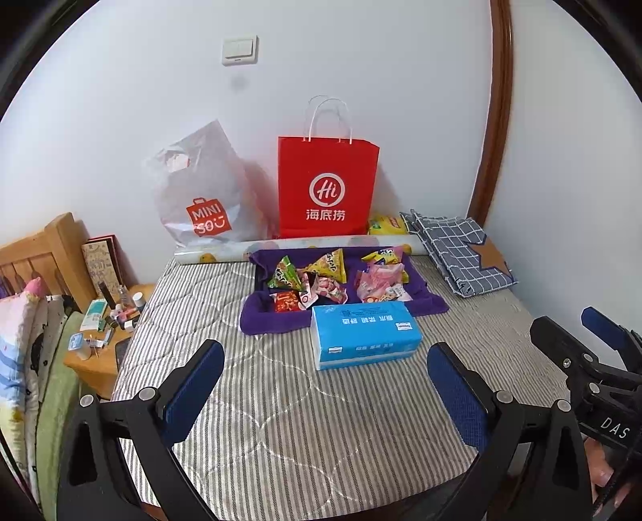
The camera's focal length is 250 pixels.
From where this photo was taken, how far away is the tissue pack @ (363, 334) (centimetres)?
33.4 centimetres.

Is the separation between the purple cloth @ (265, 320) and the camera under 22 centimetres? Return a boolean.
False

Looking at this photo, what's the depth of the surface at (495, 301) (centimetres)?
50.5 centimetres.

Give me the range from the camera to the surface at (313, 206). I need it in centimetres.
57.8 centimetres.

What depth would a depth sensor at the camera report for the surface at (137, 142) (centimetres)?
46.2 centimetres.

